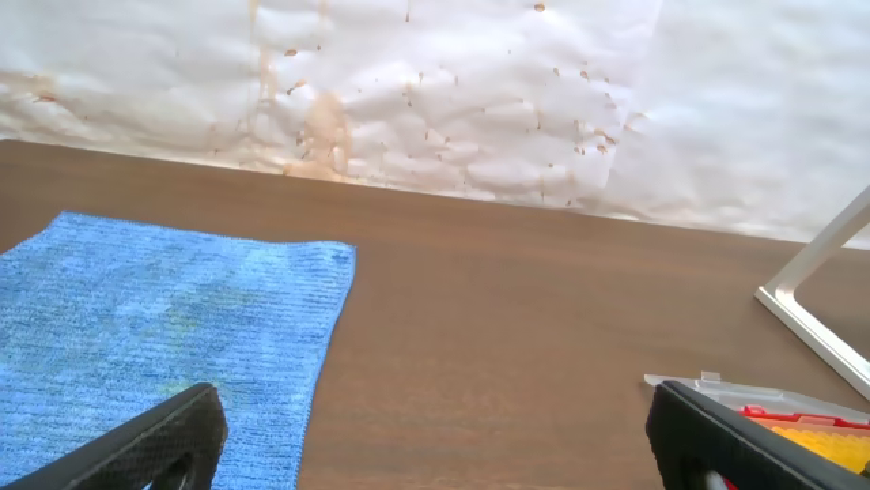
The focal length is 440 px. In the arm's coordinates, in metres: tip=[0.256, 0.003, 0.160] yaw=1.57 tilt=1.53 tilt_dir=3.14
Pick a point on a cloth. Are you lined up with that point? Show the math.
Cloth: pixel (150, 308)
Where the gripper would land if lowered vertically: below the image
Error right in the image ≈ -0.209 m
Error up in the image ≈ 0.197 m
Image right, in the arm's axes = (cos(yaw), sin(yaw)) = (cos(1.57), sin(1.57)) = (0.001, 1.000)
Image up, in the arm's axes = (-sin(yaw), cos(yaw)) = (-1.000, 0.001)
Move = error right * image right + error up * image up = -0.209 * (0.001, 1.000) + 0.197 * (-1.000, 0.001) = (-0.197, -0.209) m
Target = tip + move = (0.256, 0.003) + (-0.197, -0.209) = (0.059, -0.206) m
Distance to move = sqrt((-0.197)^2 + (-0.209)^2) = 0.287 m
Lined up (within 0.02 m)? 0.287 >= 0.02, so no
